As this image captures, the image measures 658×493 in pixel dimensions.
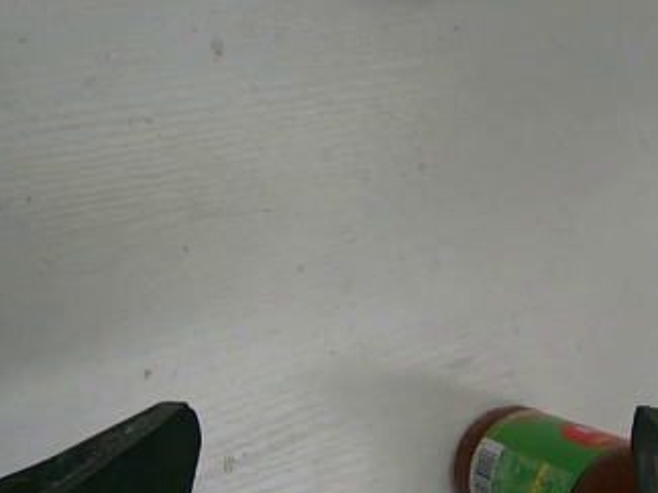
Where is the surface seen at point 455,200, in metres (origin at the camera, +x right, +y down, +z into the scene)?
(0.053, -0.019, 0.331)

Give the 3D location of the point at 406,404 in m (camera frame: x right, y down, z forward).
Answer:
(0.032, 0.065, 0.323)

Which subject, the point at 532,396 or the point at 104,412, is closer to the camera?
the point at 104,412

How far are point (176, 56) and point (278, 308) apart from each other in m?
0.096

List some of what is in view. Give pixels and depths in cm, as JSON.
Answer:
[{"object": "yellow-capped bottle", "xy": [540, 485], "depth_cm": 26.9}]

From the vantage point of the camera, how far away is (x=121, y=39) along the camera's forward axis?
11.47 inches

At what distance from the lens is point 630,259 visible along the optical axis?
361 millimetres

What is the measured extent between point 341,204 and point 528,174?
87 mm

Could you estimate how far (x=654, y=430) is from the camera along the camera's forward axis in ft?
0.416

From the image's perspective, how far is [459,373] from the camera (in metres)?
0.331

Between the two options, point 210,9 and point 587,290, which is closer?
point 210,9

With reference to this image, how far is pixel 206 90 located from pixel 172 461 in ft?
0.604

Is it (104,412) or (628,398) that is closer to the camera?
(104,412)

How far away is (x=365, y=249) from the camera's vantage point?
31.8 cm

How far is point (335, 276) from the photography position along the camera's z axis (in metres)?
0.314

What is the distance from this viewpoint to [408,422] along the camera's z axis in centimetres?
32.3

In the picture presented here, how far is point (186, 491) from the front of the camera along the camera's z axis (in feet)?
0.490

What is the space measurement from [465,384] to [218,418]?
104 millimetres
